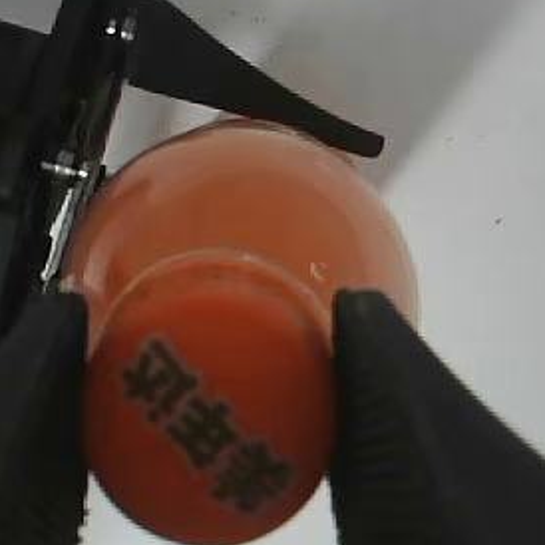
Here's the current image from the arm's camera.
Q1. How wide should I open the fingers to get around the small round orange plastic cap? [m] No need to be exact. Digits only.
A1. 0.03

